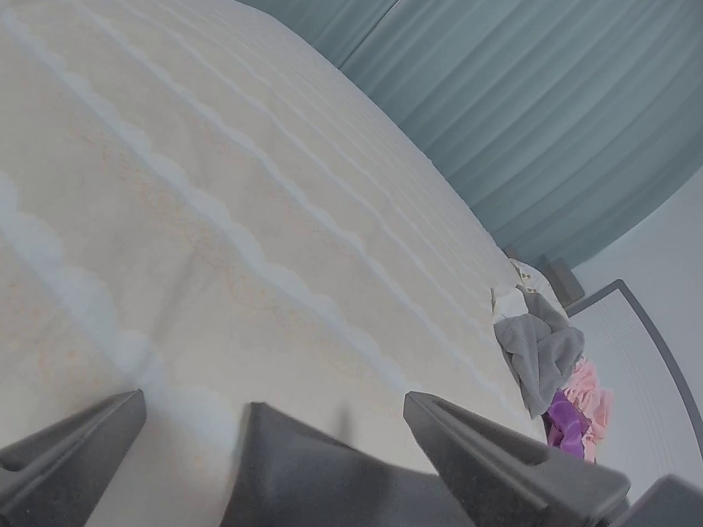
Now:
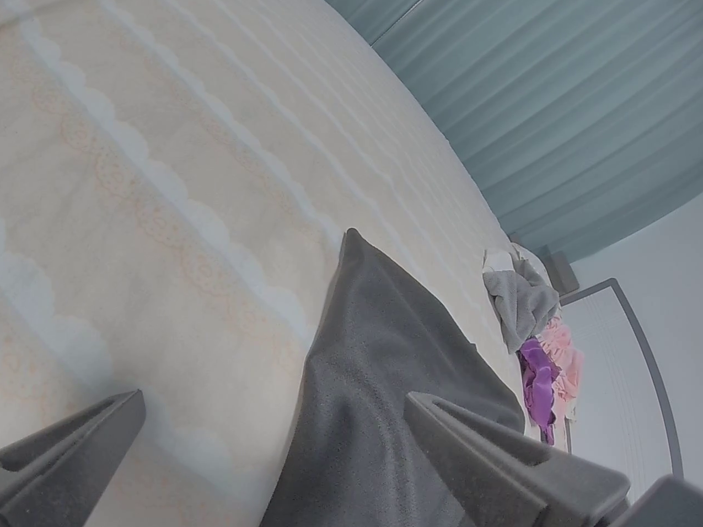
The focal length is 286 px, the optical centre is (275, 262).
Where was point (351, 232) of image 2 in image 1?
[252, 417]
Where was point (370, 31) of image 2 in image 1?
[339, 49]
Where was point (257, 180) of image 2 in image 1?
[27, 347]
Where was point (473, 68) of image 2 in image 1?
[451, 76]
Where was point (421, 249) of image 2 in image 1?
[413, 346]
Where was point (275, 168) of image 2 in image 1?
[81, 301]
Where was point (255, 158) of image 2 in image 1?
[34, 291]
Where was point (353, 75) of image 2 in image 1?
[310, 92]
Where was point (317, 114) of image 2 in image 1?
[229, 153]
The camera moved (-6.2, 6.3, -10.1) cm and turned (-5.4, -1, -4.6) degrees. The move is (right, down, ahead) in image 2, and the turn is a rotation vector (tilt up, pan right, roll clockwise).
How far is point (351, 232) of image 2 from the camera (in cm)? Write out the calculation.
In image 1: (252, 417)
Lens distortion: too large to triangulate
Depth by eye: about 19.3 cm
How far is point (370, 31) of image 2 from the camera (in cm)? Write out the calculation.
In image 1: (339, 49)
Lens distortion: too large to triangulate
Depth by eye: about 115.5 cm
